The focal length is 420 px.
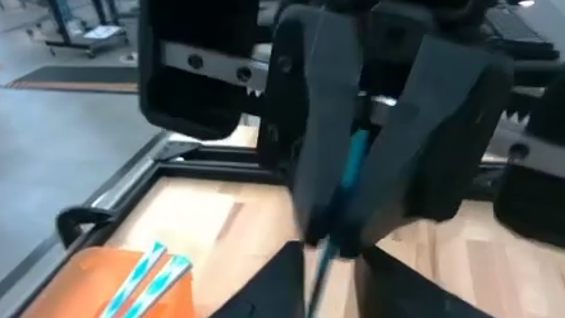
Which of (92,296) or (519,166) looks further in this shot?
(92,296)

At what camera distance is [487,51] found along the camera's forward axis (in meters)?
0.12

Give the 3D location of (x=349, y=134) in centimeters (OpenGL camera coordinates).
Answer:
(1.7, 0.6, -10.2)

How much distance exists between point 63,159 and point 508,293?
8.700 ft

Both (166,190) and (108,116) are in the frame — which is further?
(108,116)

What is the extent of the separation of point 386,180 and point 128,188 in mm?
572

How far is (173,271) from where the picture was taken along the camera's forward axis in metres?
0.38

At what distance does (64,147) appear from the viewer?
8.777ft

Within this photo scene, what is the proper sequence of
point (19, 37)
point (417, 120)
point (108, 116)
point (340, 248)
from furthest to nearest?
point (19, 37)
point (108, 116)
point (417, 120)
point (340, 248)

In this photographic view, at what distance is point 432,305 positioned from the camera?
6.8cm

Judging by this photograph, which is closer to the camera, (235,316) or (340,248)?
(235,316)

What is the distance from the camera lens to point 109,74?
3726 mm

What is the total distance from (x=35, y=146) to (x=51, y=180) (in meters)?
0.52

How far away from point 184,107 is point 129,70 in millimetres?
3949

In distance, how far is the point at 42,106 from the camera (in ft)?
10.67

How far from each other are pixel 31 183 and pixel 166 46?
258.4 cm

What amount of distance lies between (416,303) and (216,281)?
422 mm

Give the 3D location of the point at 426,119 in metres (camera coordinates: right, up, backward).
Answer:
(0.039, 0.011, -0.111)

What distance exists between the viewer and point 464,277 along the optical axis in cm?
43.9

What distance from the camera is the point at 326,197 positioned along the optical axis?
88 mm

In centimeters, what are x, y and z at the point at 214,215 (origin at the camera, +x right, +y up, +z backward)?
(-9.3, -7.8, -56.7)

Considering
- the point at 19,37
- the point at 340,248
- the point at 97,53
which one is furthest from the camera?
the point at 19,37

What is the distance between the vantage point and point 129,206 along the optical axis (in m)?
0.58
